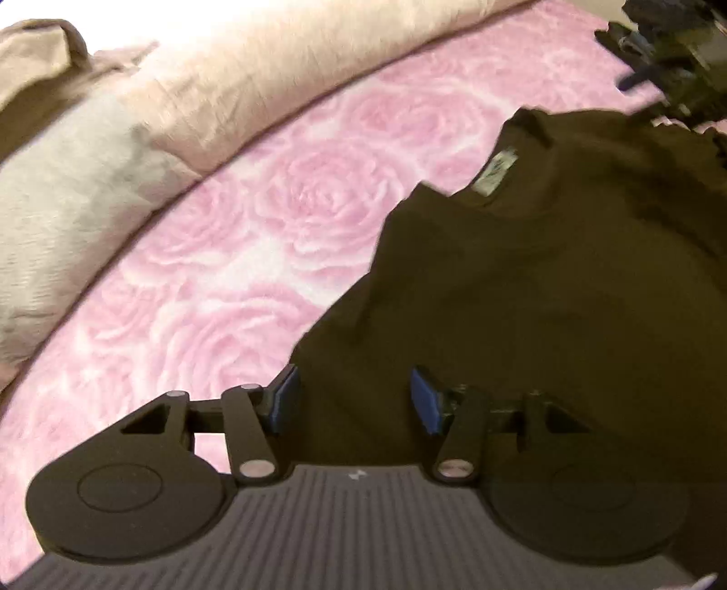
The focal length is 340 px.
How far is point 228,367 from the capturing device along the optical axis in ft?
0.58

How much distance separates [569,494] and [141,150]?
316 mm

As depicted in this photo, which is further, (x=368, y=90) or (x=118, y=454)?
(x=368, y=90)

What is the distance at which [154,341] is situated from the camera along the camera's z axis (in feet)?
0.61

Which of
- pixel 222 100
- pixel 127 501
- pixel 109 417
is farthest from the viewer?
pixel 222 100

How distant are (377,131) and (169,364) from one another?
229mm

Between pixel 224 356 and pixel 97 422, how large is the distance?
0.11 metres

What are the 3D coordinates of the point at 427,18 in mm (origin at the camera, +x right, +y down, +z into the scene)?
(81, -356, 314)

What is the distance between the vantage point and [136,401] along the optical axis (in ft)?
0.56

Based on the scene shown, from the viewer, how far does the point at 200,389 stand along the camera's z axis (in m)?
0.17

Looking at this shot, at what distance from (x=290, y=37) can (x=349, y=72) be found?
7.6 cm

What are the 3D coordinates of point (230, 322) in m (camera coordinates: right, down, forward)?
(-0.077, 0.013, 0.188)

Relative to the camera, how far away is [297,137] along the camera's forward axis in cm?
25.6

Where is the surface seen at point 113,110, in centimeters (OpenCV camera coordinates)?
(-20.7, -15.7, 19.0)

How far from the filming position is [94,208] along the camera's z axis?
203mm

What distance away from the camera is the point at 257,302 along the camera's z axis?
7.53 inches

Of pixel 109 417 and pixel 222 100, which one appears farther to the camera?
pixel 222 100

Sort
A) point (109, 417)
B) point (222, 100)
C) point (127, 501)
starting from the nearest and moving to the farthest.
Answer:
1. point (127, 501)
2. point (109, 417)
3. point (222, 100)

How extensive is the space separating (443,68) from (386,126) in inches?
5.44

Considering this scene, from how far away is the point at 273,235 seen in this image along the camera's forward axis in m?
0.21

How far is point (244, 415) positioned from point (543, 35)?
0.65 metres

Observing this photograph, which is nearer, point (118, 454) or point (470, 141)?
point (118, 454)

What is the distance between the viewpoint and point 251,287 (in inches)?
7.71
